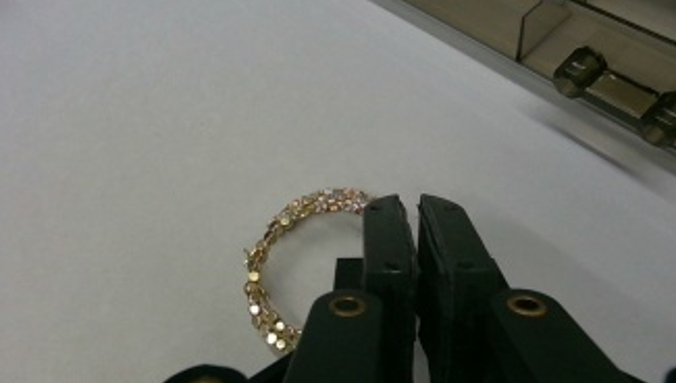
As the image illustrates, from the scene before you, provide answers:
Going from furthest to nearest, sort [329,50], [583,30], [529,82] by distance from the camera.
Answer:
[329,50], [529,82], [583,30]

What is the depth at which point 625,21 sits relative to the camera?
0.103 meters

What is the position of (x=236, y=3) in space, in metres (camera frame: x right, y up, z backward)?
(-0.042, 0.079, -0.195)

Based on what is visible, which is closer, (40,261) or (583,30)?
(583,30)

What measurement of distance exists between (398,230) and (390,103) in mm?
70

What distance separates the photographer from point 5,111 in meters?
0.189

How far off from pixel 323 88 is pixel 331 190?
0.143 ft

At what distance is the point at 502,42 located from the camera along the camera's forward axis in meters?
0.143

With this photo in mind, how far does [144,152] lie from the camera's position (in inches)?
6.27

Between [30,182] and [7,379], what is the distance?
0.069 m

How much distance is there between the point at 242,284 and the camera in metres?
0.124

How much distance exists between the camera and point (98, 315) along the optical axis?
129 mm

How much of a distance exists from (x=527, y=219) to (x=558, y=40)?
5.1cm

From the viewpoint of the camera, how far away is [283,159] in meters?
0.144

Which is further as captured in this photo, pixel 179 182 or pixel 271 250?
pixel 179 182

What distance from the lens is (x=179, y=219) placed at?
5.53 inches

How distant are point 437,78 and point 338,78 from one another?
34 mm

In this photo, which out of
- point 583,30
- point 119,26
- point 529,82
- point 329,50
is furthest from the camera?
point 119,26

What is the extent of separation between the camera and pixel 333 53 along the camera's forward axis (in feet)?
0.543

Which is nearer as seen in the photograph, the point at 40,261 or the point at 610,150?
the point at 610,150

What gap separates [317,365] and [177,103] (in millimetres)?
136

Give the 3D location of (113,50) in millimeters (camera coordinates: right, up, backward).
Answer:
(-92, 58, -195)

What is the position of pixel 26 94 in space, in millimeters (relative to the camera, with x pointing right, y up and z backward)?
(-125, 39, -192)
